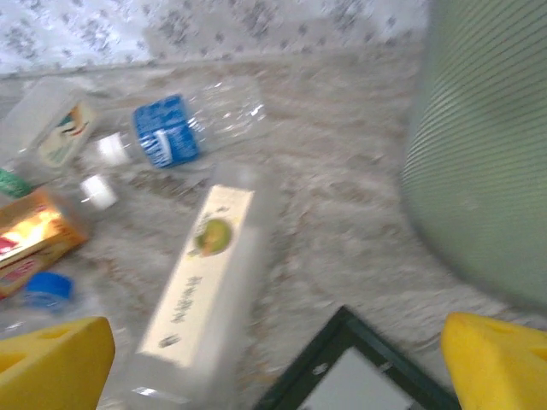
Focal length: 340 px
1. Does the green label at (14,187) lie closer than 20 centimeters to the tips of the claw? Reply YES or NO.
NO
